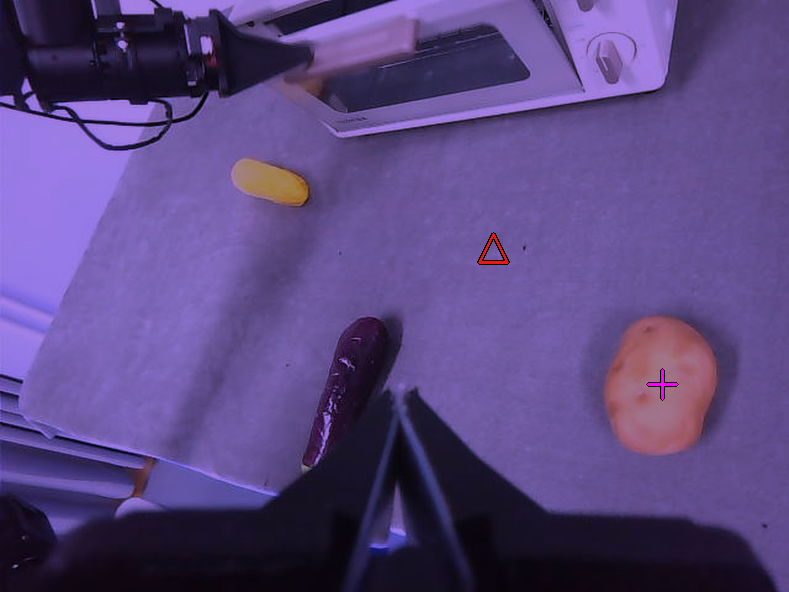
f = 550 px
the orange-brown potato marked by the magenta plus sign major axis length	4 inches
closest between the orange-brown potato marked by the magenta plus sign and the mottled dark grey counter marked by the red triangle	the orange-brown potato
